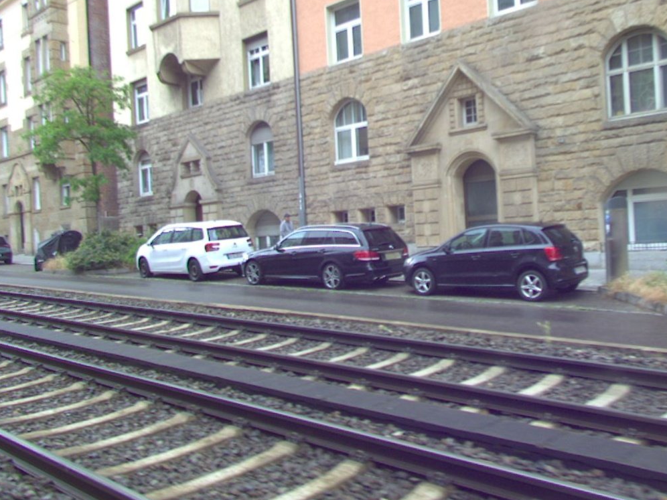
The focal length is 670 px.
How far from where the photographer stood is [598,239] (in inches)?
618

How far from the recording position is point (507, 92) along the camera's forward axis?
17197 millimetres

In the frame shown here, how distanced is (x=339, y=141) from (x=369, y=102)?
2274 mm

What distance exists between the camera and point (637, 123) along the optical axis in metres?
14.8

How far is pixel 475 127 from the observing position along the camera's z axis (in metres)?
17.8

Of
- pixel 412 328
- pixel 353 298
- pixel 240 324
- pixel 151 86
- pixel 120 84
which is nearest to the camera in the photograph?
pixel 412 328

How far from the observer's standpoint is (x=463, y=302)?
1244 centimetres

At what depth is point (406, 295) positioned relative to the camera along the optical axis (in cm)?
1384

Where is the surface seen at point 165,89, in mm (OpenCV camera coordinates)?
(-7153, -6700, 28989)

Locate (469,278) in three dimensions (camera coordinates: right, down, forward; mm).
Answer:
(2705, 558, 13077)

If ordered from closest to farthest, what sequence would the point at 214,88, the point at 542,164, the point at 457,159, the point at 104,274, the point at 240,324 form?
the point at 240,324 < the point at 542,164 < the point at 457,159 < the point at 104,274 < the point at 214,88

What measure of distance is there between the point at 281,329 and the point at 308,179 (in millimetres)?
13589

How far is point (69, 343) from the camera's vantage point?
8.91m

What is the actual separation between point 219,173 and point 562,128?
1441 centimetres

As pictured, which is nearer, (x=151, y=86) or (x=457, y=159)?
(x=457, y=159)

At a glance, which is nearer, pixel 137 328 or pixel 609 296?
pixel 137 328

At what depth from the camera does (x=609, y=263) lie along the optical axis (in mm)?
13193

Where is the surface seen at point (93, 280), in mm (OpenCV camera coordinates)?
(-7632, 921, 22095)

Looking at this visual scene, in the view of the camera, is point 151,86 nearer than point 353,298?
No

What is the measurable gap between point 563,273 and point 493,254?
53.5 inches

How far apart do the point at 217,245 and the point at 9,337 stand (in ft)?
29.8

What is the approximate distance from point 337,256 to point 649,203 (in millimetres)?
7518

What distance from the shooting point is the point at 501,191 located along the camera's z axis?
17.5m
